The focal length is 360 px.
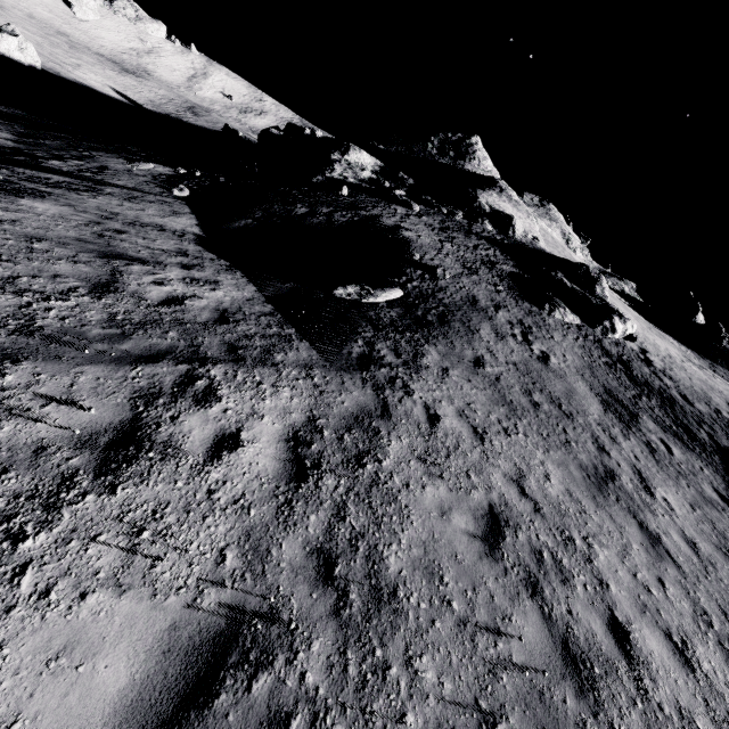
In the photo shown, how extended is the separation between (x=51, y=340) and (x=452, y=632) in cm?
633

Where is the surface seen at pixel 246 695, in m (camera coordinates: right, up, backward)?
(-0.98, -2.75, -3.03)

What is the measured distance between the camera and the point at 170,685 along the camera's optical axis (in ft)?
9.59

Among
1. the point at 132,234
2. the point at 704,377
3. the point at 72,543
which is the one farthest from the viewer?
the point at 704,377

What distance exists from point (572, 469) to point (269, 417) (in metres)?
6.63

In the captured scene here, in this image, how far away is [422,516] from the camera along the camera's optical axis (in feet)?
16.9

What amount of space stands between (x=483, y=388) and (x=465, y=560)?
18.0 ft

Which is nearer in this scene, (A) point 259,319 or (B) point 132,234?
(A) point 259,319

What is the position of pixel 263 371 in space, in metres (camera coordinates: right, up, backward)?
(-1.75, -0.13, -6.32)

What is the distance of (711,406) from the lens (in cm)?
1661

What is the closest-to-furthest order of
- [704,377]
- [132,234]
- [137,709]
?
1. [137,709]
2. [132,234]
3. [704,377]

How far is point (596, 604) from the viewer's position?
512 centimetres

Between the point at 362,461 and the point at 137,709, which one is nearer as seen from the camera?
the point at 137,709

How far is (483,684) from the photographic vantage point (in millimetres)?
3715

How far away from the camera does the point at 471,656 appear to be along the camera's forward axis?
12.7 ft

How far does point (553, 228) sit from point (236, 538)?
58.0 m

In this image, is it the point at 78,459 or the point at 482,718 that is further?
the point at 78,459

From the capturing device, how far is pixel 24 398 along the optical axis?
4.13 metres

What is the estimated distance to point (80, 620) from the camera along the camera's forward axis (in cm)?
298

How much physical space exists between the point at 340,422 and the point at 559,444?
226 inches

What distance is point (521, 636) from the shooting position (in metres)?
4.17

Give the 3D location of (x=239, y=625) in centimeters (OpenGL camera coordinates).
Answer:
(-116, -244, -340)

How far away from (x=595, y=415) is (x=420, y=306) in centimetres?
644
